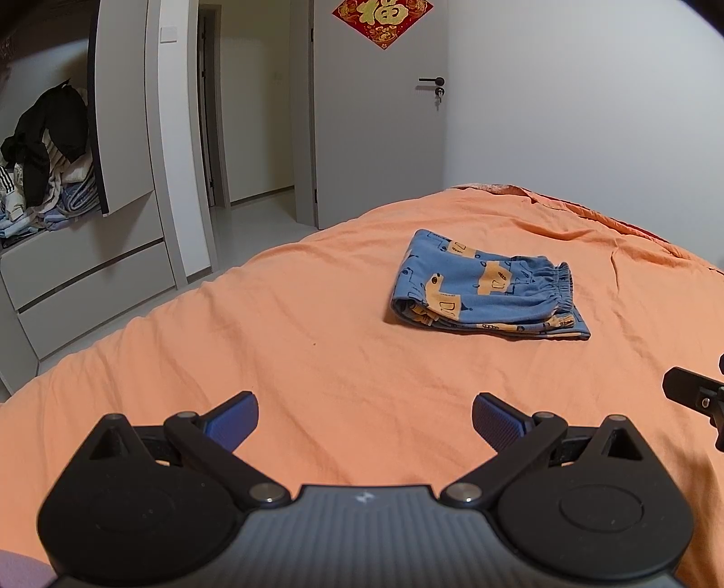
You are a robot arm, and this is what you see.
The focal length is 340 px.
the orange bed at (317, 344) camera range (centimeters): 31
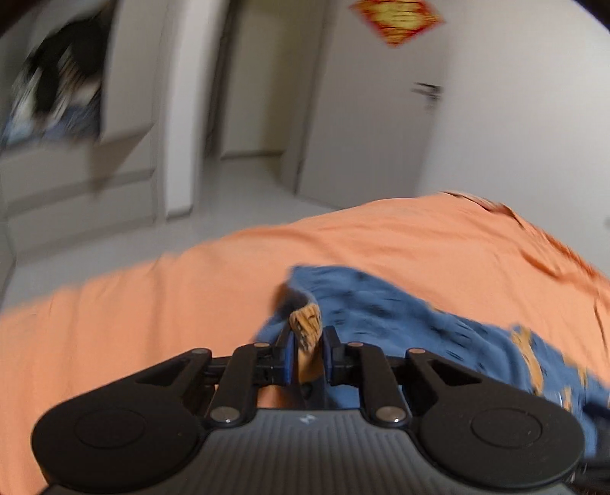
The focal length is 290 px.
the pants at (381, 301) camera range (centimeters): 21
